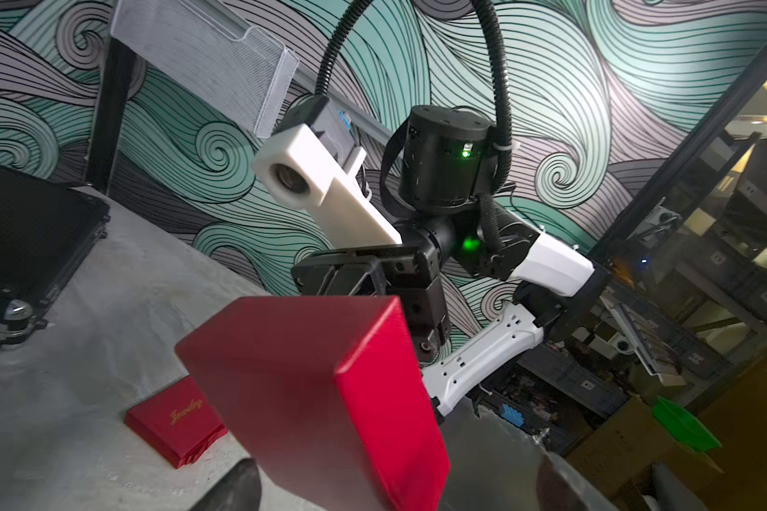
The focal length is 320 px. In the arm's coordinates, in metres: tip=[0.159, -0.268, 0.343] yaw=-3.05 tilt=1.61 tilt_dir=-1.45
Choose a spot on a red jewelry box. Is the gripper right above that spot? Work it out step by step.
Red jewelry box: at (176, 421)
Spot straight below the gripper: (398, 466)
Error right in the image: about -0.131 m
Error up in the image: about 0.223 m
Image right, in the arm's axes = (cos(yaw), sin(yaw)) = (cos(-3.05), sin(-3.05)) = (-0.996, -0.091)
Image up, in the arm's axes = (-sin(yaw), cos(yaw)) = (0.091, -0.996)
Move = error right * image right + error up * image up = -0.131 * (-0.996, -0.091) + 0.223 * (0.091, -0.996) = (0.151, -0.210) m
New position = tip + move = (0.159, -0.268) + (0.151, -0.210) = (0.310, -0.478) m
Length of the move = sqrt(0.151^2 + (-0.210)^2) = 0.259 m
Lined up (within 0.02 m)? 0.259 >= 0.02, so no
